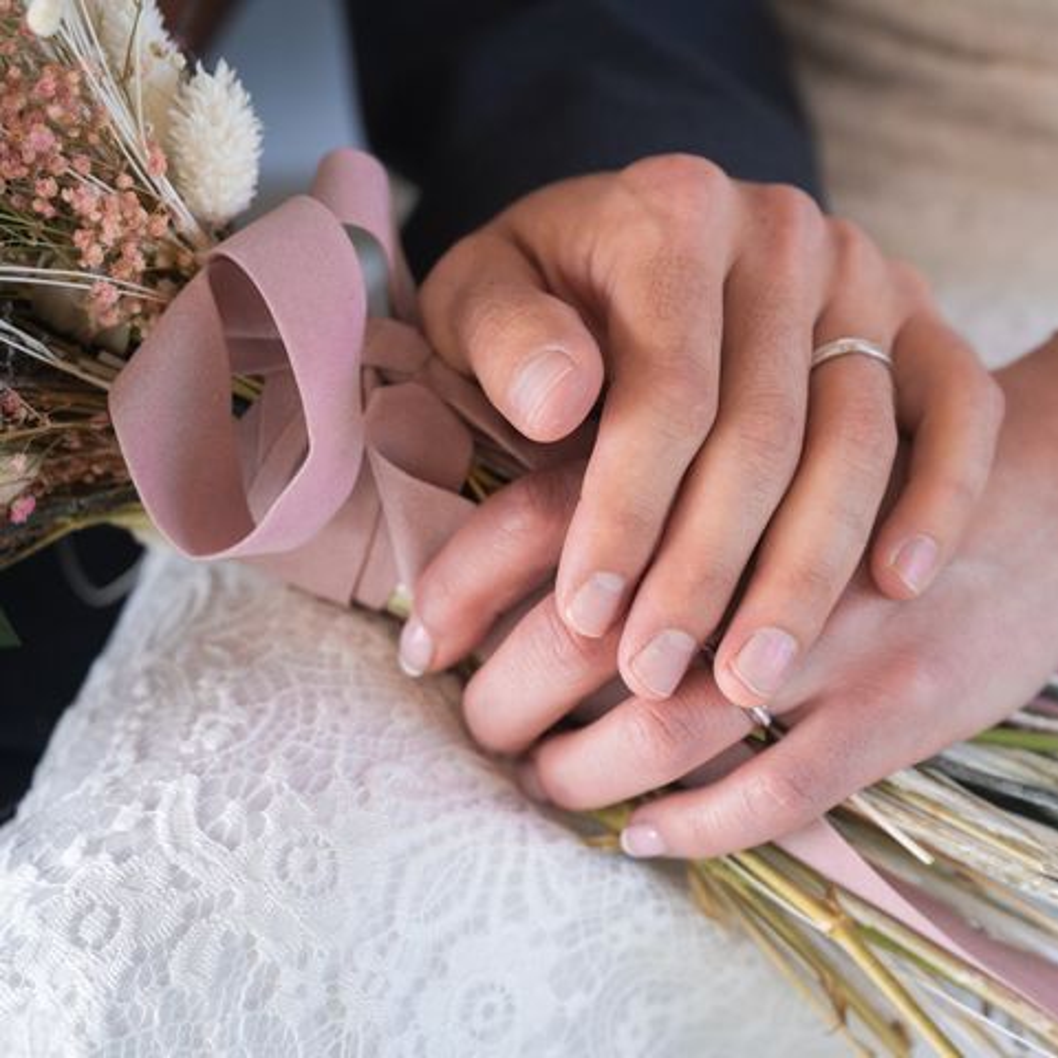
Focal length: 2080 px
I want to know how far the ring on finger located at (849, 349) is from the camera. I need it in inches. Depth: 21.1 in.
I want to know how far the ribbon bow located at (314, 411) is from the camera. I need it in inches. Depth: 18.8 in.
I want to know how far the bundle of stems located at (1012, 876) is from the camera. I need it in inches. Depth: 21.0 in.
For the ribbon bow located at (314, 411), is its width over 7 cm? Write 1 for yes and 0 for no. 1
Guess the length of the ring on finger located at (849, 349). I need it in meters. Roughly 0.019 m.
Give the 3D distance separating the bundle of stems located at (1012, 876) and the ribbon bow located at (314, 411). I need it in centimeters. It comes to 21.3 cm.
